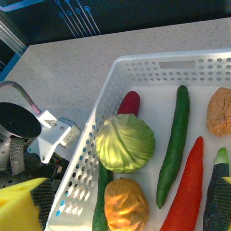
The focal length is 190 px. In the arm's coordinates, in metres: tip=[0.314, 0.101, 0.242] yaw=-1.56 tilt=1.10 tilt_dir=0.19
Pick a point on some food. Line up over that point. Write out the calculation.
Food: at (125, 142)
Spot straight below the gripper: (185, 223)
Error right in the image ≈ -0.065 m
Error up in the image ≈ 0.107 m
Image right, in the arm's axes = (cos(yaw), sin(yaw)) = (cos(-1.56), sin(-1.56)) = (0.011, -1.000)
Image up, in the arm's axes = (-sin(yaw), cos(yaw)) = (1.000, 0.011)
Move = error right · image right + error up · image up = -0.065 · (0.011, -1.000) + 0.107 · (1.000, 0.011) = (0.106, 0.066) m
Goal = tip + move = (0.314, 0.101) + (0.106, 0.066) = (0.420, 0.167) m
Distance to move = √(0.106² + 0.066²) = 0.125 m
Lined up before the move (within 0.02 m)? 0.125 ≥ 0.02, so no
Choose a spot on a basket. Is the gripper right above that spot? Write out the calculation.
Basket: at (183, 59)
Spot straight below the gripper: (185, 223)
Error right in the image ≈ 0.046 m
Error up in the image ≈ 0.256 m
Image right, in the arm's axes = (cos(yaw), sin(yaw)) = (cos(-1.56), sin(-1.56)) = (0.011, -1.000)
Image up, in the arm's axes = (-sin(yaw), cos(yaw)) = (1.000, 0.011)
Move = error right · image right + error up · image up = 0.046 · (0.011, -1.000) + 0.256 · (1.000, 0.011) = (0.257, -0.043) m
Goal = tip + move = (0.314, 0.101) + (0.257, -0.043) = (0.571, 0.058) m
Distance to move = √(0.257² + (-0.043)²) = 0.261 m
Lined up (within 0.02 m)? 0.261 ≥ 0.02, so no
